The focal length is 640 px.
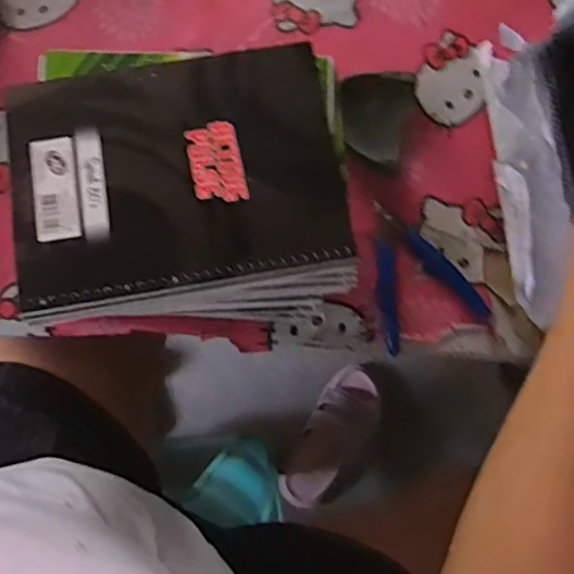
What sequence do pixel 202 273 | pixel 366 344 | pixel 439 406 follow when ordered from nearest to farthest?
pixel 202 273
pixel 366 344
pixel 439 406

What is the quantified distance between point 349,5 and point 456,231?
0.229 m

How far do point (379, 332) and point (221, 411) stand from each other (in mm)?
776

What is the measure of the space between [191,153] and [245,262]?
0.249 ft

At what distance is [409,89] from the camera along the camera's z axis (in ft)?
1.788

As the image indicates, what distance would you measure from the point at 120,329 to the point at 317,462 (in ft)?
2.384

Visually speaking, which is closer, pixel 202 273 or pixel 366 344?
pixel 202 273

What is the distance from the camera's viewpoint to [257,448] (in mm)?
1182

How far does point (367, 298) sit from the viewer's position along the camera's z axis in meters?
0.531

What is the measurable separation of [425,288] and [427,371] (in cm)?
65.0

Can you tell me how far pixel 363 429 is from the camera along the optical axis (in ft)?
3.793

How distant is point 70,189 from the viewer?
1.251ft

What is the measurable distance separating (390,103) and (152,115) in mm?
239

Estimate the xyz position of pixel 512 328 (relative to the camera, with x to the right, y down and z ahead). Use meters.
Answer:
(0.177, 0.032, 0.517)

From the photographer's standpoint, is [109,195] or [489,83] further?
[489,83]

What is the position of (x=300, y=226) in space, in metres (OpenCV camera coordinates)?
(0.008, -0.036, 0.382)

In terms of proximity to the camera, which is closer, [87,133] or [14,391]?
[87,133]

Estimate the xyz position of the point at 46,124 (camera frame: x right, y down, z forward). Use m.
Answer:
(-0.149, -0.100, 0.385)

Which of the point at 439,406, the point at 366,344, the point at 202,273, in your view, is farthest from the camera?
the point at 439,406

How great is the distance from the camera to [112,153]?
0.386 meters

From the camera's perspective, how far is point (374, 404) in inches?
46.02

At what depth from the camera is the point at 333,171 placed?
1.272ft

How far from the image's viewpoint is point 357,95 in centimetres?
54.5
